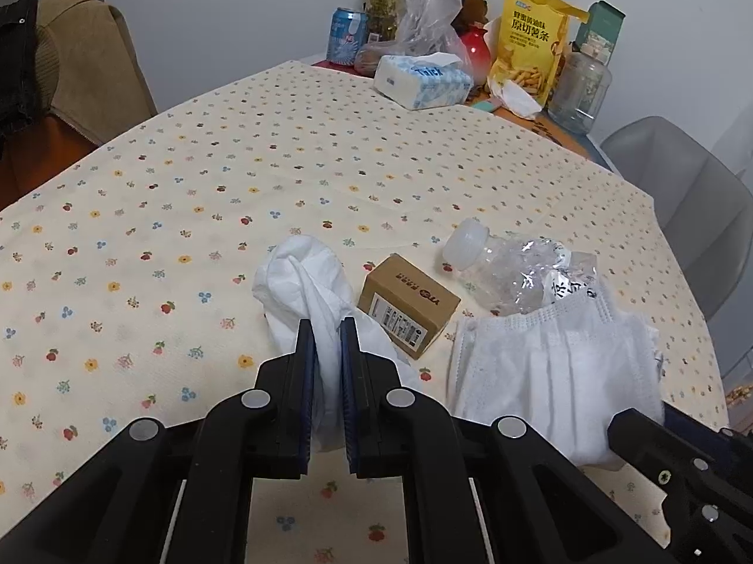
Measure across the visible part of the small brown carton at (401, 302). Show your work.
True span ≈ 4.6 cm
Edges: (366, 277), (440, 331)
Span in pixels = sqrt((440 - 366)^2 + (331 - 277)^2) = 92 px
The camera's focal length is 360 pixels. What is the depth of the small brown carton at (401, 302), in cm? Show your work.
Depth = focal length * true span / span in pixels = 360 * 4.6 / 92 = 18.0 cm
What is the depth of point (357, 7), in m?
0.897
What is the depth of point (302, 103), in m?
0.443
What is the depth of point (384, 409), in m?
0.075
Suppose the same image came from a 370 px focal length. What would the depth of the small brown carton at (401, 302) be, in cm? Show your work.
Depth = focal length * true span / span in pixels = 370 * 4.6 / 92 = 18.5 cm
